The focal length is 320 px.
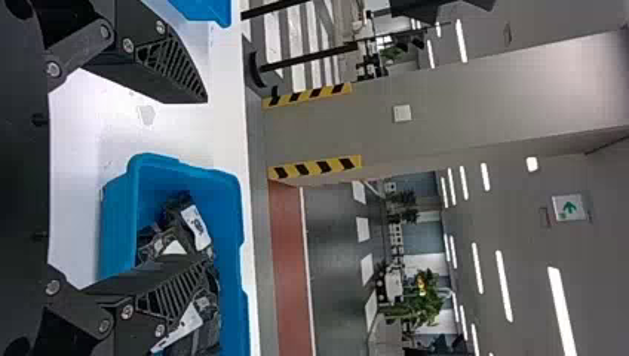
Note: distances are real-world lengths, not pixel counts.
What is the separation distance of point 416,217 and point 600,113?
8.865 meters

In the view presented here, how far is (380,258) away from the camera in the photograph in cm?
1032.4

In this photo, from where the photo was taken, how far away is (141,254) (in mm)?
407

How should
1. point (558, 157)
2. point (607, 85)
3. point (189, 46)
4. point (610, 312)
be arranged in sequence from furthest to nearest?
point (558, 157) > point (610, 312) > point (607, 85) > point (189, 46)

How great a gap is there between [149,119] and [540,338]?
18.905 ft

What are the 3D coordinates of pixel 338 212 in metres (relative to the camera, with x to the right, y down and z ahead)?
(0.330, 0.615, 5.472)

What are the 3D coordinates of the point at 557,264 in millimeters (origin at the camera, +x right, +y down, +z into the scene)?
(2729, 1014, 3667)

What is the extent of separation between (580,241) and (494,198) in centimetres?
273.4

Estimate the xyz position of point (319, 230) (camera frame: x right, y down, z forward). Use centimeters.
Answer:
(0.3, 70.6, 421.1)

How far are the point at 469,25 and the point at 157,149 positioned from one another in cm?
654.5

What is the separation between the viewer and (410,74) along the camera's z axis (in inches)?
99.44

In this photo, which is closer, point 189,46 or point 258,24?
point 189,46

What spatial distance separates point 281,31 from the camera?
11.869 feet

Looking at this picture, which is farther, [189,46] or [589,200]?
[589,200]

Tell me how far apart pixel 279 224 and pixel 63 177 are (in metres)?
2.636

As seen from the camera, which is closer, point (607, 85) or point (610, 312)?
point (607, 85)

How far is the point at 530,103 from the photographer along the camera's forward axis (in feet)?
7.380

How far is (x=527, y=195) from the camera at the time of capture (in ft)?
14.001

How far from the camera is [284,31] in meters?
3.697

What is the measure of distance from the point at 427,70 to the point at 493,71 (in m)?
0.461

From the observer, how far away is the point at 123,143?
43.5cm

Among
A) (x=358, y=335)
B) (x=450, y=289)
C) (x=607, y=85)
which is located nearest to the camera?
(x=607, y=85)

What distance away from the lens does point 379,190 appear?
421.74 inches
